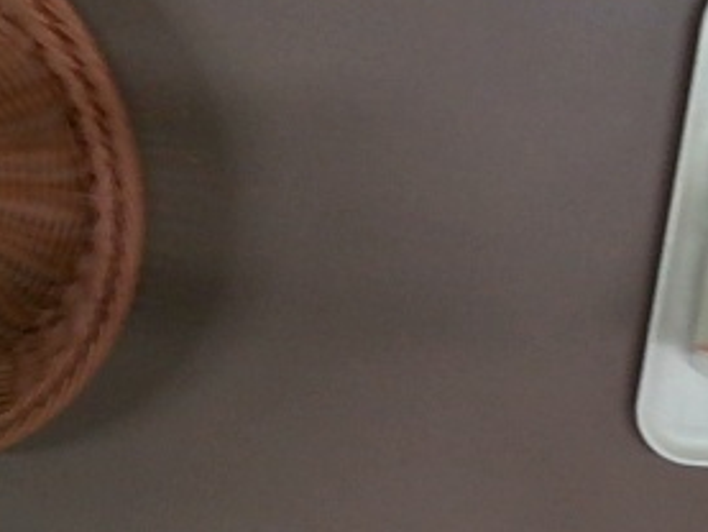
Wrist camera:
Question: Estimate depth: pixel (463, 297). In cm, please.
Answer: 51.9

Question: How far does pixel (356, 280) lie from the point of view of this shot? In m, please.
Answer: 0.522

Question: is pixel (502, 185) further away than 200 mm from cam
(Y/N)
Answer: Y

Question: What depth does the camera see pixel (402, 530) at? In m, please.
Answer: 0.561

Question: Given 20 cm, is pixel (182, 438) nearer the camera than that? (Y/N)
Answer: N

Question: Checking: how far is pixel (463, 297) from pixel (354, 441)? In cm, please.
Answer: 10.2

